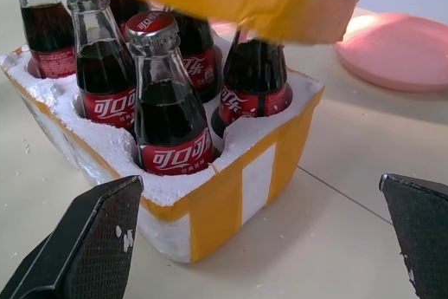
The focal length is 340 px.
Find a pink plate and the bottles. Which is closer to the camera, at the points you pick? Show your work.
Pink plate: pixel (406, 47), depth ≈ 48.1 cm
Bottles: pixel (165, 107), depth ≈ 19.6 cm
Depths: 19.6 < 48.1
Closer: bottles
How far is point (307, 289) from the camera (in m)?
0.262
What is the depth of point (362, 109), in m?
0.408
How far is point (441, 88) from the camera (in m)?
0.415
